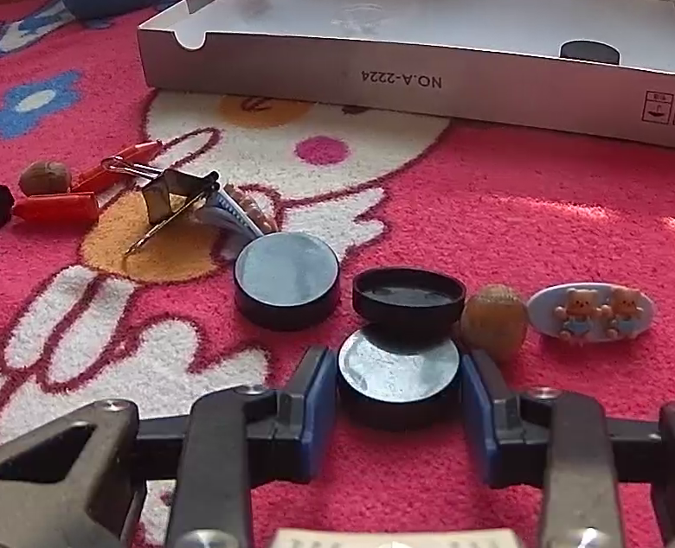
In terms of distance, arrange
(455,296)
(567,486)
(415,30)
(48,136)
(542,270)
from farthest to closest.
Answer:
(415,30)
(48,136)
(542,270)
(455,296)
(567,486)

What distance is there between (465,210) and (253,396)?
151 millimetres

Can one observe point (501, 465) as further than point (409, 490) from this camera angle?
No

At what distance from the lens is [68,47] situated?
1.366 ft

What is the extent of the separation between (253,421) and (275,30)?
33.7 cm

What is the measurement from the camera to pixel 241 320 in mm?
200

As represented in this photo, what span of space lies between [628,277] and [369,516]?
116 millimetres

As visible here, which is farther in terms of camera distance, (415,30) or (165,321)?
(415,30)

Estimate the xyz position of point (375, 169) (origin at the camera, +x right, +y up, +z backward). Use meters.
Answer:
(0.015, 0.042, -0.258)

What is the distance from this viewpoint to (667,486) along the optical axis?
0.079 m

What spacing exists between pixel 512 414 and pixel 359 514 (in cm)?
6.0

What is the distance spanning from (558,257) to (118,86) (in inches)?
10.64

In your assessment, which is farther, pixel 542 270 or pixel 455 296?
pixel 542 270

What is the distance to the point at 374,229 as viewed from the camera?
0.229 m

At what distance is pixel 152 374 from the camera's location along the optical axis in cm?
18.3

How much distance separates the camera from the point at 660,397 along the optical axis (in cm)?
16.1

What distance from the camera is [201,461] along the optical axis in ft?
0.263

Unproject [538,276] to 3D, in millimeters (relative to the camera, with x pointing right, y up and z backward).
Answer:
(66, -1, -205)

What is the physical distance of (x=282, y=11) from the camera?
1.360ft

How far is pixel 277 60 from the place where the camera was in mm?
296

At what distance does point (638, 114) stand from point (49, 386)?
24.6cm

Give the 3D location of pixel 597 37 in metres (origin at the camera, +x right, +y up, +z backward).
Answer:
(0.156, 0.141, -0.347)

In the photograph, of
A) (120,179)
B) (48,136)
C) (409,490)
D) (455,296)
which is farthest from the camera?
(48,136)
